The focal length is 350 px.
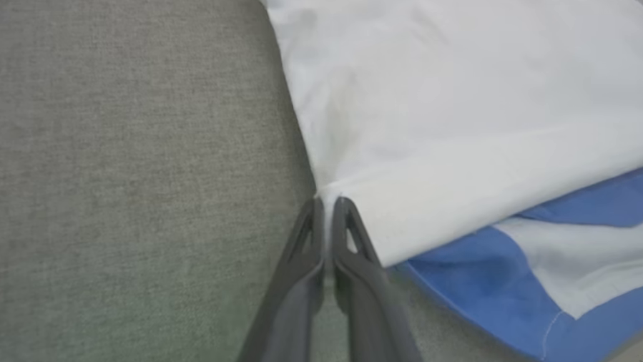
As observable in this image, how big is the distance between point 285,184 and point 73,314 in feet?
0.26

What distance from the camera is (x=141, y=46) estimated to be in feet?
0.48

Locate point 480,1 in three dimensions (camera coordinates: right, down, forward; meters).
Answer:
(0.088, -0.100, 0.192)

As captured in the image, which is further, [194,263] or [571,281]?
[571,281]

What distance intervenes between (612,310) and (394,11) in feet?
0.59

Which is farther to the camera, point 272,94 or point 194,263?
point 272,94

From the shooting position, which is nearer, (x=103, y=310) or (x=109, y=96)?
(x=103, y=310)

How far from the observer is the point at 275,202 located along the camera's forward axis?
0.13 meters

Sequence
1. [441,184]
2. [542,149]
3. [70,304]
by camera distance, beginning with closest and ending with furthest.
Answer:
[70,304]
[441,184]
[542,149]

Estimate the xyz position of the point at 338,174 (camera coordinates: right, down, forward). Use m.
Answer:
(0.006, -0.003, 0.123)

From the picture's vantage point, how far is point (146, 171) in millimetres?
124

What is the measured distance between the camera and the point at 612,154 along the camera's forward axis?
0.542 ft

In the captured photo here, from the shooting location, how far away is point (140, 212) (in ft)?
0.39

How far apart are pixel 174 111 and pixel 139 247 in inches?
2.17

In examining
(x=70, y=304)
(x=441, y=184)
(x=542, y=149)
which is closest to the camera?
(x=70, y=304)

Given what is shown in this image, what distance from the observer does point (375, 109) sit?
141 millimetres

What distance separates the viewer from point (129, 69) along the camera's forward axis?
140 millimetres

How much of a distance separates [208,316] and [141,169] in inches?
2.25

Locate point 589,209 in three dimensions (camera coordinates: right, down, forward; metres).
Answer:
(0.129, 0.014, 0.166)

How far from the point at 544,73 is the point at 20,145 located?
23.3 centimetres

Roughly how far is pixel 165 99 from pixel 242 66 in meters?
0.04

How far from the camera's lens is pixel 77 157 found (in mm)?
119

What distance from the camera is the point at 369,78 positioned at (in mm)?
149
